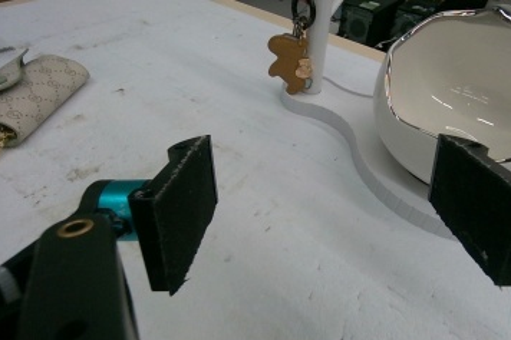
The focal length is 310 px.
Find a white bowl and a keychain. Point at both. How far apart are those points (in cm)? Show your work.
White bowl: pixel (491, 73), depth ≈ 23.8 cm
Keychain: pixel (289, 45), depth ≈ 26.9 cm
Gap in the image plane ≈ 16.0 cm
Depth gap = 26.9 − 23.8 = 3.1 cm
Straight-line distance = √(gap in the image plane² + depth gap²) = √(16.0² + 3.1²) = 16.3 cm
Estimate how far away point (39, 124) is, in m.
0.26
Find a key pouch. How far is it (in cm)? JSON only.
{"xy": [35, 85], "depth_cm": 26.3}
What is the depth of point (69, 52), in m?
0.36
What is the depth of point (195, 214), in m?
0.09
